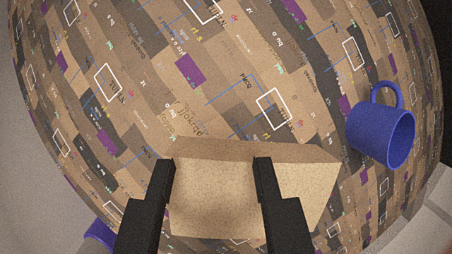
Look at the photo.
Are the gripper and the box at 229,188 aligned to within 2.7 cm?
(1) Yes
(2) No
2

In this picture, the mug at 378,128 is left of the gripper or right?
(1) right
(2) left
1

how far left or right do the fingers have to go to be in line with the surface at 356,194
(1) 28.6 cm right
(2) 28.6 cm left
1

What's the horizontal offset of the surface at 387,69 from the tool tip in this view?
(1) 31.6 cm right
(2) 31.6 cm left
1

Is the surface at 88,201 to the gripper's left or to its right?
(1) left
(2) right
1

